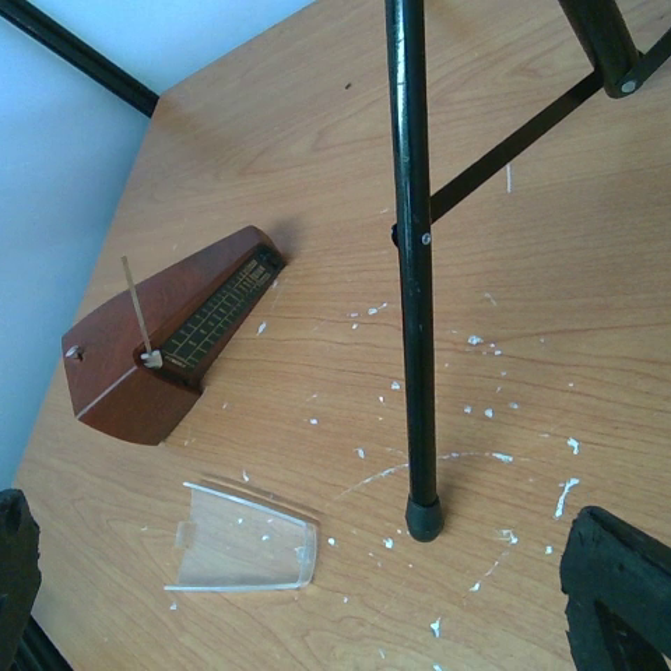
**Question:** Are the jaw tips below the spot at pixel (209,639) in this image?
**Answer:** No.

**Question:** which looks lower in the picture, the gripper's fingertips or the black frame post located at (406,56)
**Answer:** In the picture, the gripper's fingertips appear lower than the black frame post located at (406,56).

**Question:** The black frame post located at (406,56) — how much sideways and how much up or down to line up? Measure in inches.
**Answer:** Roughly 1 in to the right and 3 in up.

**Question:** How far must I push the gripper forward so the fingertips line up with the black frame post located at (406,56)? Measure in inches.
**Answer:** Looks like 5 in.

